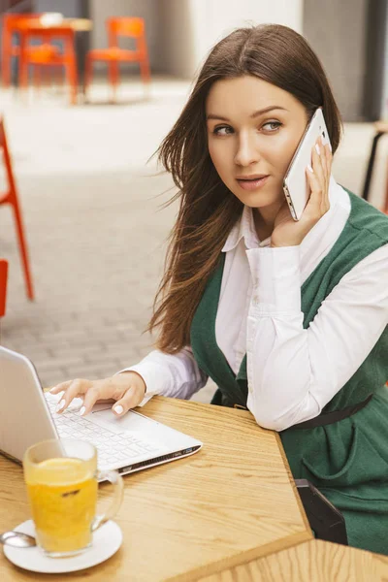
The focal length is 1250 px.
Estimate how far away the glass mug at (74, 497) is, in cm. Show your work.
Edge pixels: (71, 439), (71, 555)
Real size ≈ 11.5 cm
Size in pixels = 555 − 439 = 116 px
Depth = focal length × real size ÷ size in pixels = 1250 × 11.5 ÷ 116 = 123.9 cm
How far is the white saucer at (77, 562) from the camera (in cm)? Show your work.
Edge pixels: (3, 546), (120, 546)
Real size ≈ 11.9 cm
Size in pixels = 120 − 3 = 117 px
Depth = focal length × real size ÷ size in pixels = 1250 × 11.9 ÷ 117 = 127.1 cm
